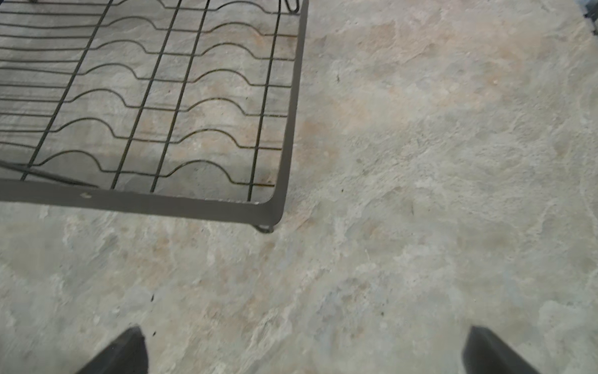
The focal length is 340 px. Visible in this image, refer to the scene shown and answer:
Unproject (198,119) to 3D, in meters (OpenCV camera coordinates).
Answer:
(-0.106, -0.069, 0.354)

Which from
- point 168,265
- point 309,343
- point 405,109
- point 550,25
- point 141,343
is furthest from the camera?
point 550,25

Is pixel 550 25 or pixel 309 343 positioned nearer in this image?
pixel 309 343

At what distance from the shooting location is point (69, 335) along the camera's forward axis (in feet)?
0.962

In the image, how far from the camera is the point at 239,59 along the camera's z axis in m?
0.376

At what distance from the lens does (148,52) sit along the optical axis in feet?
1.264

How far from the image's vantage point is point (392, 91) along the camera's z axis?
36.7cm

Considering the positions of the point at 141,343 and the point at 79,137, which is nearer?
the point at 141,343

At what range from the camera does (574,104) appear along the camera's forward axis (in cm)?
34.7

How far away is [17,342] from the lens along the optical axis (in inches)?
11.55

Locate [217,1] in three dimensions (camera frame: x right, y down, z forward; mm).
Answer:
(-101, -218, 404)

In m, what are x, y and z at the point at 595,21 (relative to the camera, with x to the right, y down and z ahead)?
(0.395, -0.207, 0.418)

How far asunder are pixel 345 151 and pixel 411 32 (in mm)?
182

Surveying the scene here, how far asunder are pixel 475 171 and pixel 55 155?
0.415 m

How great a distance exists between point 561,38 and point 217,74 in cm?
41.2

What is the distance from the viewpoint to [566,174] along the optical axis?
31.8 cm

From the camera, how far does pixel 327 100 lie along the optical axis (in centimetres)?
36.6

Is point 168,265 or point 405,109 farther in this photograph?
point 405,109

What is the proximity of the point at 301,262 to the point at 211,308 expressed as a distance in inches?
3.26

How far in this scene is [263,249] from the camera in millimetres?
310

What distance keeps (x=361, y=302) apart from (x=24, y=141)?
1.248 feet

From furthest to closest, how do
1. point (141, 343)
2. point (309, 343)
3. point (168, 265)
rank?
point (168, 265), point (309, 343), point (141, 343)

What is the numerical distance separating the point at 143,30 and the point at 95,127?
0.408 ft
